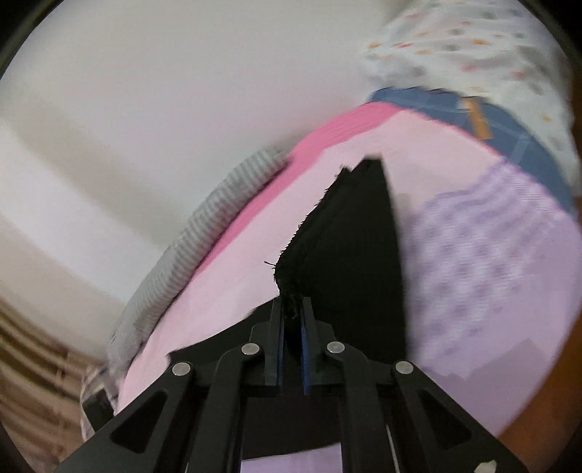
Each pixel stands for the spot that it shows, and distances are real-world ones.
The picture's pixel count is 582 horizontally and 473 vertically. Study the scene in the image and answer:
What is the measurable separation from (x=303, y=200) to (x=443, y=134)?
10.53 inches

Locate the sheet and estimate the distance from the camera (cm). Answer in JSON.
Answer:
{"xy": [236, 284], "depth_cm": 36.5}

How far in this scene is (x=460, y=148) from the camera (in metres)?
0.24

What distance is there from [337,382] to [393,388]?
0.069 ft

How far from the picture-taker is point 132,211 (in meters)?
0.53

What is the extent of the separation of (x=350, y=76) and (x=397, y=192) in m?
0.49

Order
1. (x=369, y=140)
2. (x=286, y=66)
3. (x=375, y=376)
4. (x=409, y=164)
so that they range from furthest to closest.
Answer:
1. (x=286, y=66)
2. (x=369, y=140)
3. (x=409, y=164)
4. (x=375, y=376)

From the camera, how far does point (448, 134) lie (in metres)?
0.26

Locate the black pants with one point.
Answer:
(356, 239)

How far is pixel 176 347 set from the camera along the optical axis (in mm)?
402

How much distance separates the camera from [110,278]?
0.61m

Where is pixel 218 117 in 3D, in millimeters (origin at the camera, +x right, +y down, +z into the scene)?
(-183, -324, 478)

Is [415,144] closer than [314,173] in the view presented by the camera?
Yes

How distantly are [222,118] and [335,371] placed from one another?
22.93 inches

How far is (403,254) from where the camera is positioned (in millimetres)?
202

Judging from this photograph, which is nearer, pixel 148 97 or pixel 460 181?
pixel 460 181

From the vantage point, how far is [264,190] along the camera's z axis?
1.540 feet

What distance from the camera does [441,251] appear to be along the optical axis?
0.572ft

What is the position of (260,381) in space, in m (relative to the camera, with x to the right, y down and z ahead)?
(-0.010, 0.046, 0.066)
